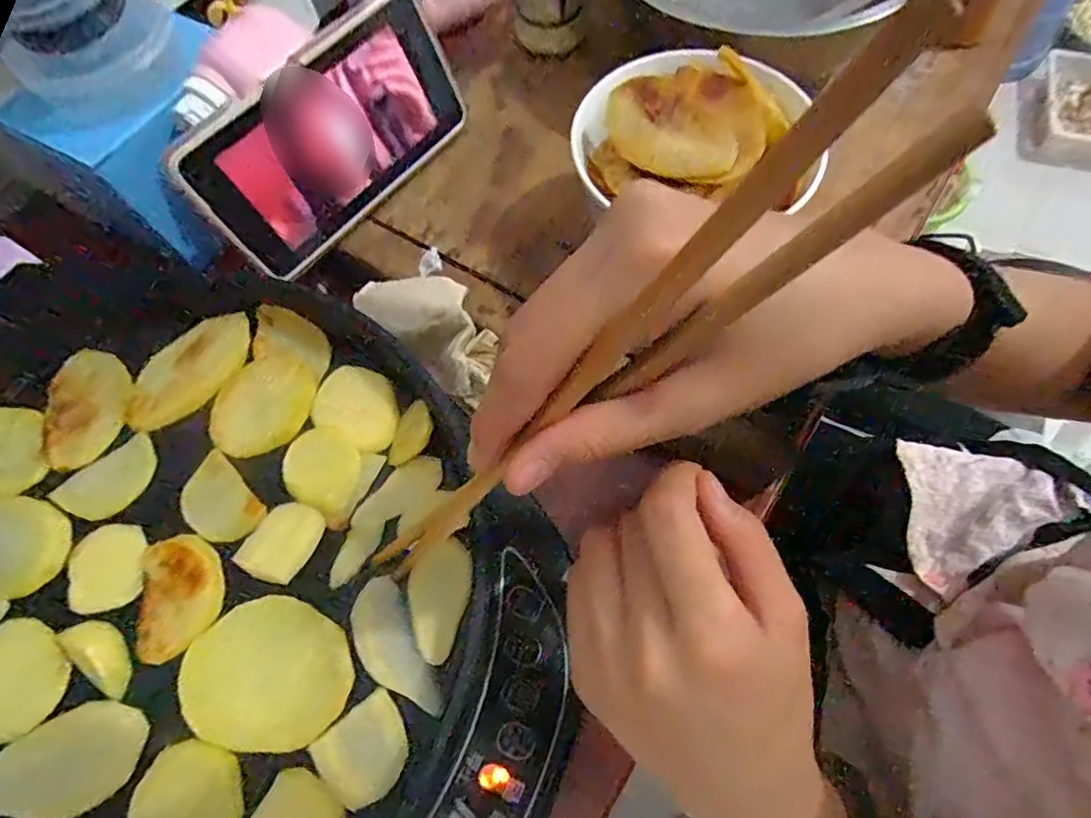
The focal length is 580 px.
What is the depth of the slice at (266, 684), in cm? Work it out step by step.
Edge pixels: (177, 676), (355, 676)
Physical size ~ 7.7 cm
Size in pixels = 355 - 177 = 178 px
Distance from the camera = focal length * physical size / size in pixels = 580 * 7.7 / 178 = 25.1 cm
